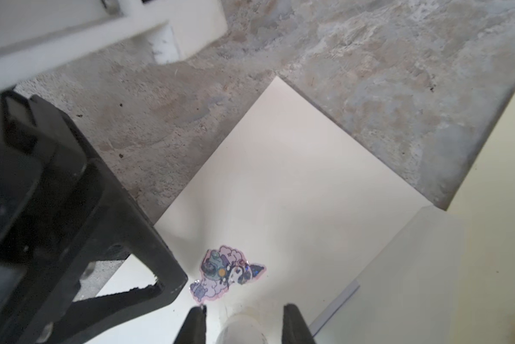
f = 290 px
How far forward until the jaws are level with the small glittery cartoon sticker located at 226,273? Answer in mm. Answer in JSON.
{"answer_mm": 53}

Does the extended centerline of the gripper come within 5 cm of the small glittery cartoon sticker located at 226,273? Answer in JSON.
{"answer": true}

